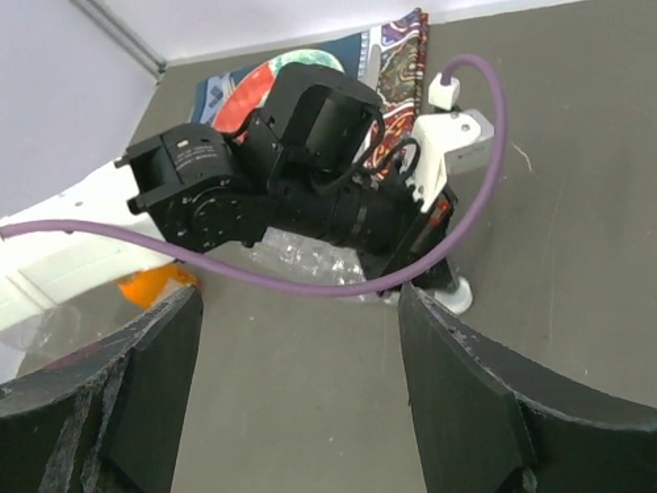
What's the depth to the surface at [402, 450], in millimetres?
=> 452 mm
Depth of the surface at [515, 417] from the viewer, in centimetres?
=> 7.0 cm
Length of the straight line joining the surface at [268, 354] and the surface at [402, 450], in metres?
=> 0.178 m
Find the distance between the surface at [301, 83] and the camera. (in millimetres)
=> 322 mm
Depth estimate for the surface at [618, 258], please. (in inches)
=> 17.0 in
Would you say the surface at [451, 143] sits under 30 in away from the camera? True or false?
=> true
